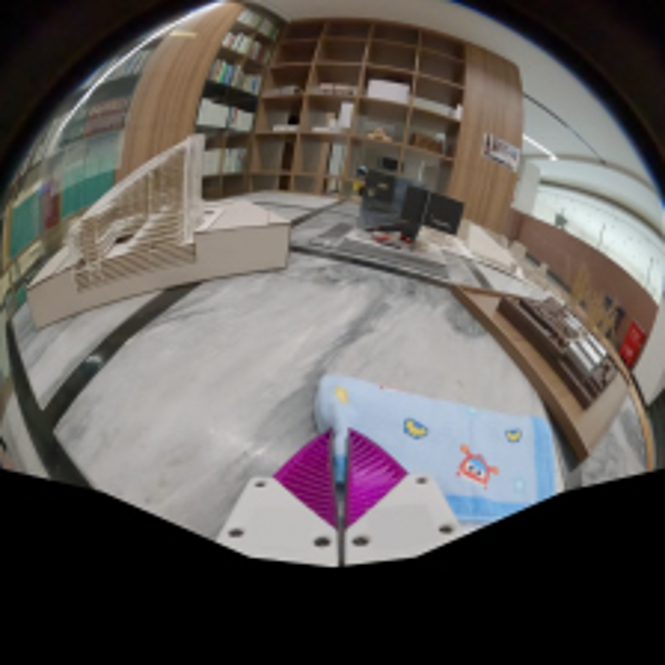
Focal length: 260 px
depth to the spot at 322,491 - 3.6 inches
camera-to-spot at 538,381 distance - 11.0 inches
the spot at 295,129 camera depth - 83.9 inches
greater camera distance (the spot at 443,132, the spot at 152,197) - the spot at 443,132
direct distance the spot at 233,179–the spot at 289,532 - 122.4 inches
